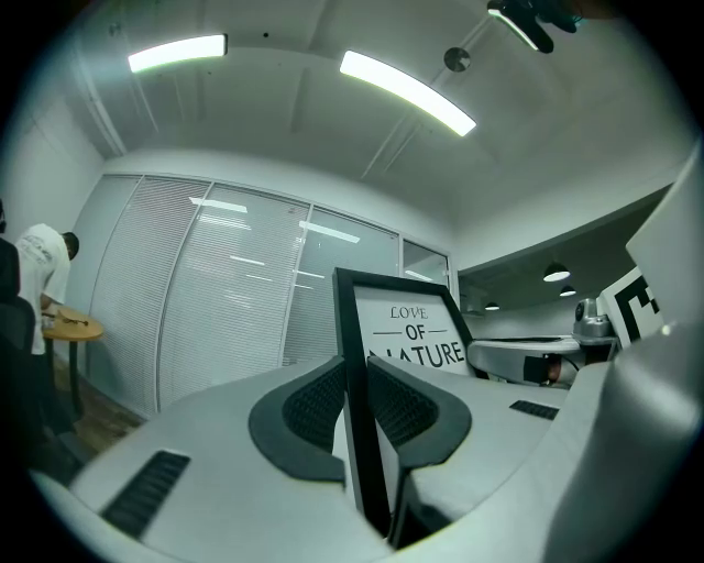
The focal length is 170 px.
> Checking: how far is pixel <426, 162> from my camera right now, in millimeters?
roughly 2256 millimeters
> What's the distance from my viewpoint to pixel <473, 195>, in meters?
roughly 2.318 meters
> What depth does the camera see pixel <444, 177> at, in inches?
roughly 97.1 inches
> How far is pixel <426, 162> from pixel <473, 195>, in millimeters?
roughly 989 millimeters
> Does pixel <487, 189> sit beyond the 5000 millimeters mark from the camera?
no
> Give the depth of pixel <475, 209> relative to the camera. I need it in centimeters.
roughly 228.1 centimeters
